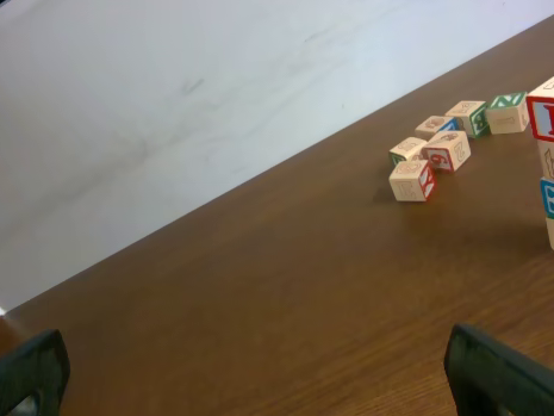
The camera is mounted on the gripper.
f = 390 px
pixel (100, 259) range from camera: 65.4 centimetres.
pixel (348, 147) range from camera: 56.1 centimetres.
pixel (425, 68) range from camera: 59.6 centimetres.
pixel (534, 368) range from camera: 7.3 centimetres.
pixel (435, 103) range from camera: 54.5 centimetres.
pixel (298, 271) range from camera: 39.4 centimetres.
